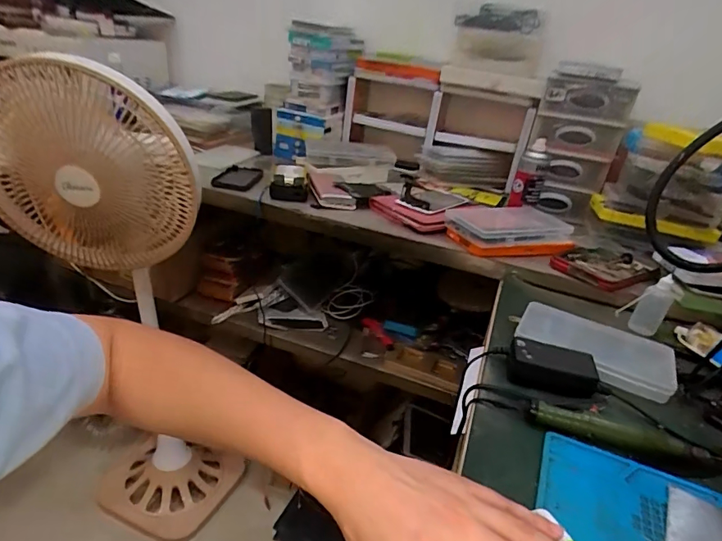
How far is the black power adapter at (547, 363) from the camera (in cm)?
49.2
